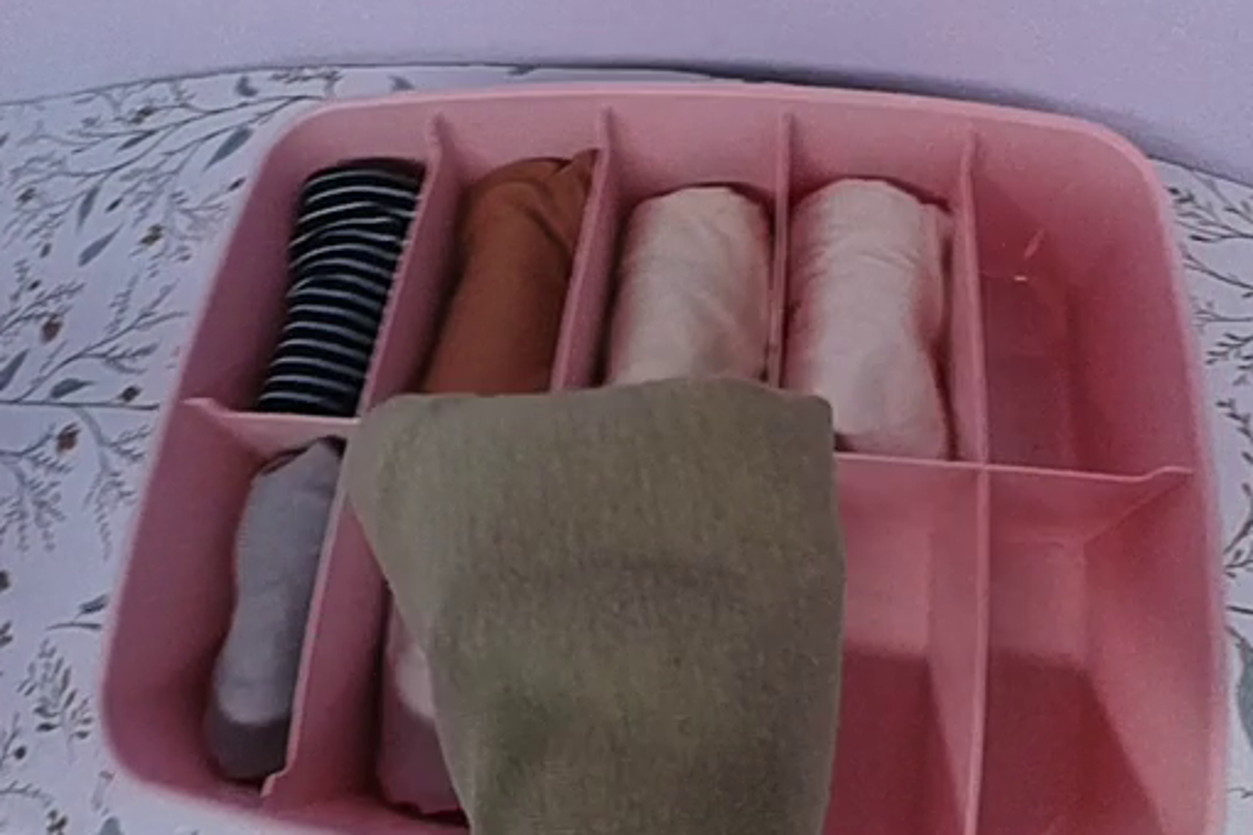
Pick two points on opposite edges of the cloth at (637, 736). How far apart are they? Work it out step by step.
Physical size ≈ 3.4 cm
Opposite edges: (445, 749), (834, 724)
Size in pixels = √((834 − 445)² + (749 − 724)²) = 390 px
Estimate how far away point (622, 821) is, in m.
0.063
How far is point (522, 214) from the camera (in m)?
0.265
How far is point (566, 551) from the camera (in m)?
0.068
